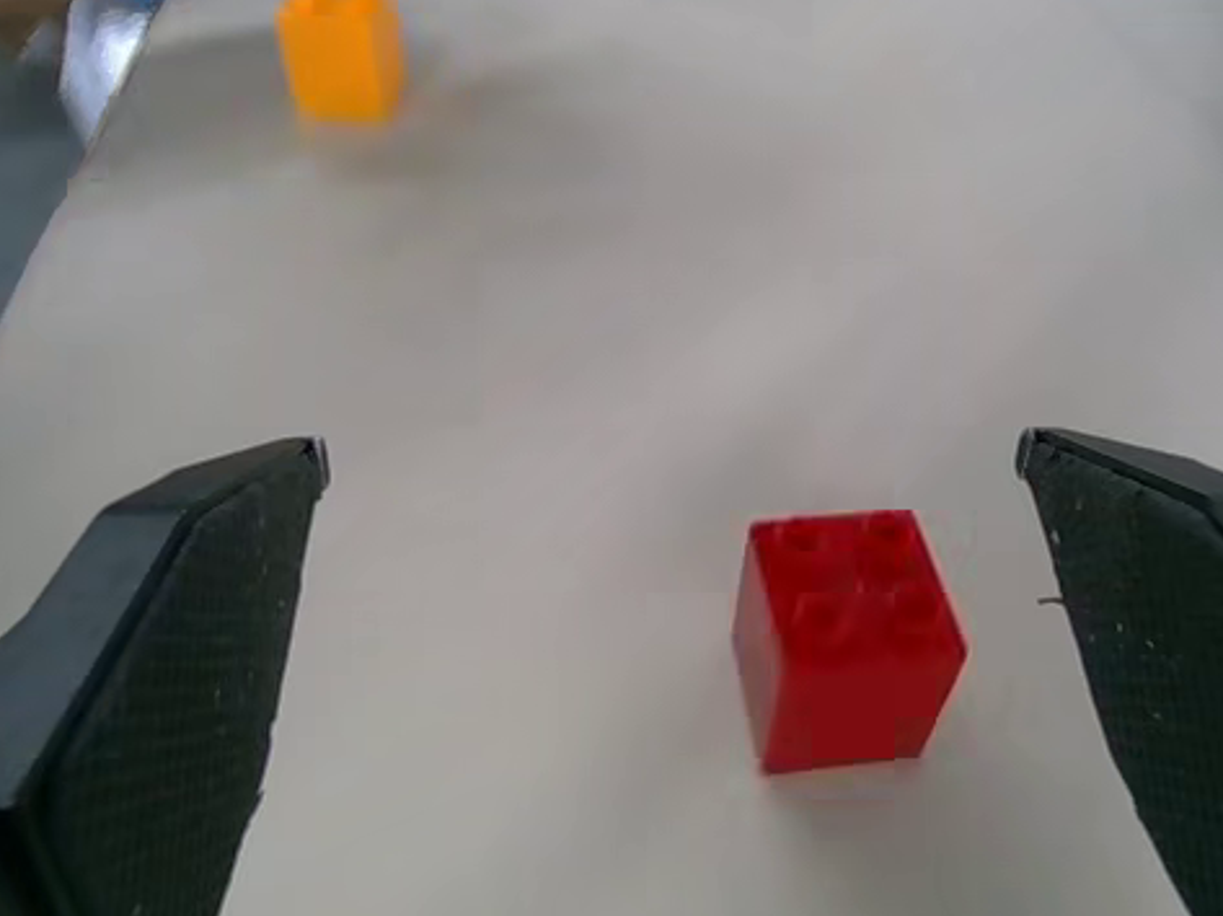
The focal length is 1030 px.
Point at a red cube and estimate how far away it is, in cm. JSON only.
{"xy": [849, 632], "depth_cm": 16.9}
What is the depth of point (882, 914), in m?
0.168
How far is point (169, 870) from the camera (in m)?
0.066
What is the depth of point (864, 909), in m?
0.169
